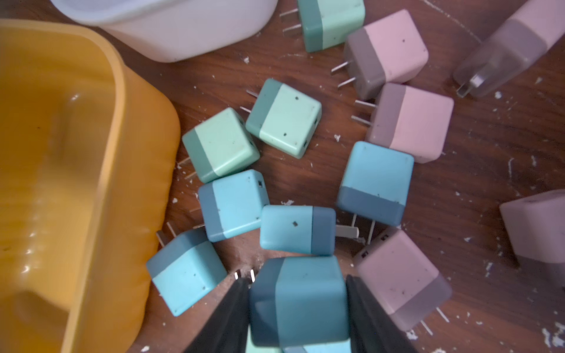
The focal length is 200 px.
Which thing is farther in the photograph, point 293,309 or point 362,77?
point 362,77

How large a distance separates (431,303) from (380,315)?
0.085m

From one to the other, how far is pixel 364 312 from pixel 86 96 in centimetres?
29.6

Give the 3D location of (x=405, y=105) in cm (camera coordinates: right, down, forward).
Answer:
(8.1, -4.7, 14.0)

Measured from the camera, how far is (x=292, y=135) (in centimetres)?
14.8

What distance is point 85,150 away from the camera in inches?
7.89

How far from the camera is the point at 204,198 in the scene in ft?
0.500

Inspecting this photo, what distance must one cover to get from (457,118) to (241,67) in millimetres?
191

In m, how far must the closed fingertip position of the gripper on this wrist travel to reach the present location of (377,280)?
0.067

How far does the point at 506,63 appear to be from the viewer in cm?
12.3

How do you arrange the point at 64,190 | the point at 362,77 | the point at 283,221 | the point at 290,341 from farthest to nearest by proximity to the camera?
the point at 64,190, the point at 362,77, the point at 283,221, the point at 290,341

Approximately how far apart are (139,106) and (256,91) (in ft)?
0.305

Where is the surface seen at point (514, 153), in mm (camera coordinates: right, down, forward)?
(170, -17, 150)

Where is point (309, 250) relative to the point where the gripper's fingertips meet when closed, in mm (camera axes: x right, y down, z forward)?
(11, -8, 28)

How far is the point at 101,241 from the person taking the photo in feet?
0.391

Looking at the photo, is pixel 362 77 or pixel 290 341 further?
pixel 362 77

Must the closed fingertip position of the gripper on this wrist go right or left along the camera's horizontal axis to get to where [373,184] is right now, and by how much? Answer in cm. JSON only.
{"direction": "right", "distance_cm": 5.7}

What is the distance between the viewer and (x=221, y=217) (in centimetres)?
14.8

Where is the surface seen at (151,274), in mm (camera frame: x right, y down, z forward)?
(-106, 69, 150)

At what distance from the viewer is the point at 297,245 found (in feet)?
0.408

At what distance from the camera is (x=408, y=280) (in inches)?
4.98

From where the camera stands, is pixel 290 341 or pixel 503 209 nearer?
pixel 290 341

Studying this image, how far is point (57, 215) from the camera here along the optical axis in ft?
0.648

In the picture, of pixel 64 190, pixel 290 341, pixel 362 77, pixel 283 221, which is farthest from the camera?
pixel 64 190

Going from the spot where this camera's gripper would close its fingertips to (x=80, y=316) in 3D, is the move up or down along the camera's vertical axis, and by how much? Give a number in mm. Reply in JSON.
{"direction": "down", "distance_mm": 25}

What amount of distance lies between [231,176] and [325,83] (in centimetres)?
11.2

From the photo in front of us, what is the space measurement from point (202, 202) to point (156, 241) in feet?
0.206
